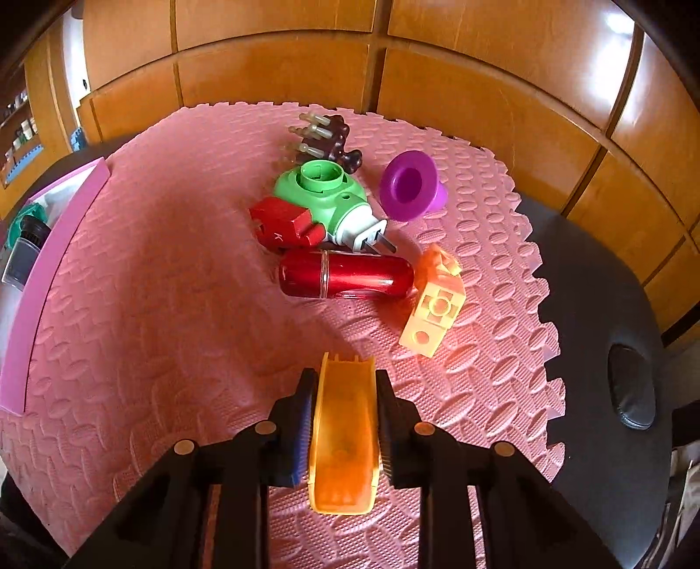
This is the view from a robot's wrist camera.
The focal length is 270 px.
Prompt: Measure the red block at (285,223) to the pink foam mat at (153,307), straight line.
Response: 9.9 cm.

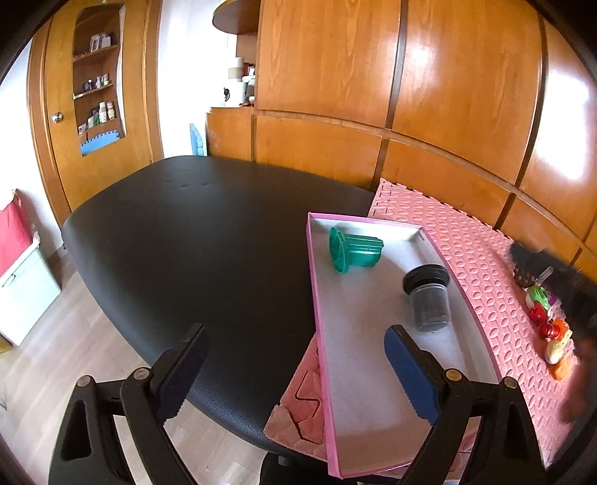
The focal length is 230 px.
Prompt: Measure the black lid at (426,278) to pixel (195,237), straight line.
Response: 34.7 cm.

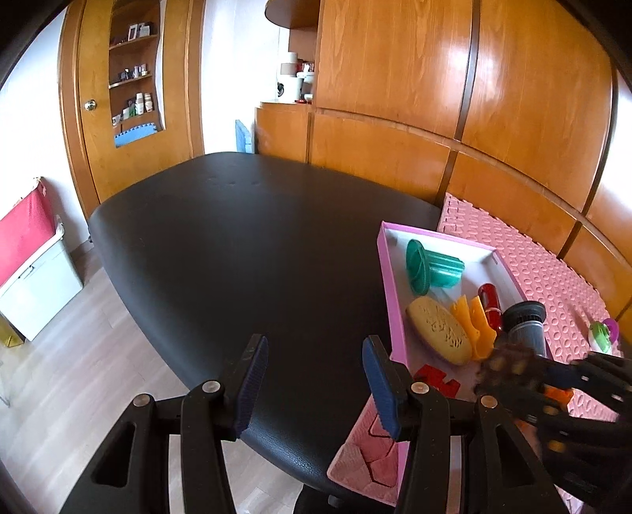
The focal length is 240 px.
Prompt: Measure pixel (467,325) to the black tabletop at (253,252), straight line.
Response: 27.5 cm.

